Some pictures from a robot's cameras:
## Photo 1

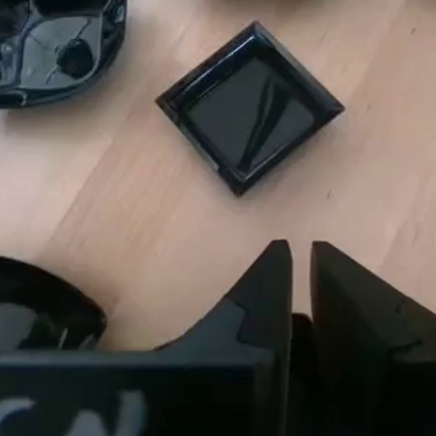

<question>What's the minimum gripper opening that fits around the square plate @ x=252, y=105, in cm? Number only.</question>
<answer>6.2</answer>
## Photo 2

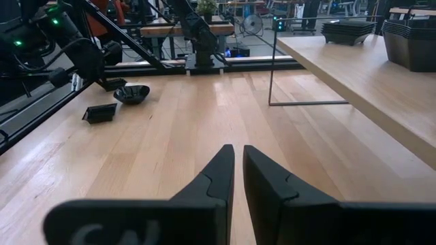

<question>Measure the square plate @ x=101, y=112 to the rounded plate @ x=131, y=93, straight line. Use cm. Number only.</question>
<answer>9.9</answer>
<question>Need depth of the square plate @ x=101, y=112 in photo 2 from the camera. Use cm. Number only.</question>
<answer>49.4</answer>
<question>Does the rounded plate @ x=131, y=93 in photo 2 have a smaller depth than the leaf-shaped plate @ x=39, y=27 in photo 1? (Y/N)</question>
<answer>N</answer>
